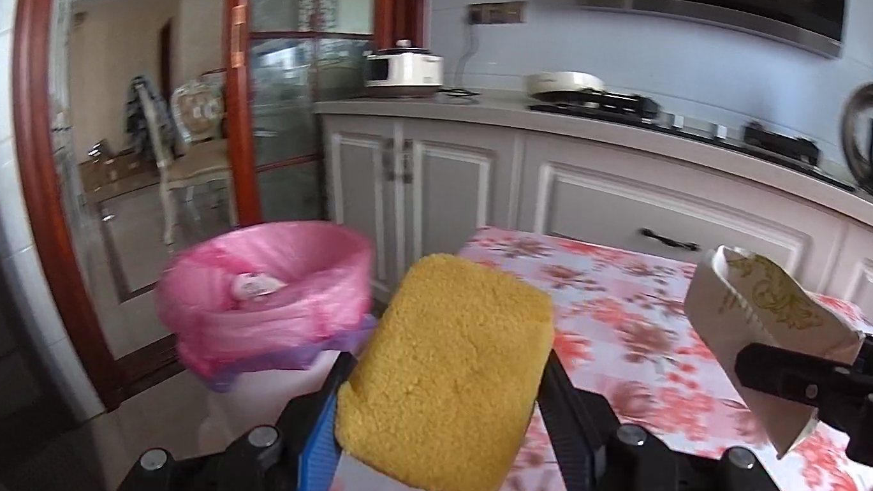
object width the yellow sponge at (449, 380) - 4.6 centimetres
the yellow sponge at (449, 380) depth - 9.5 centimetres
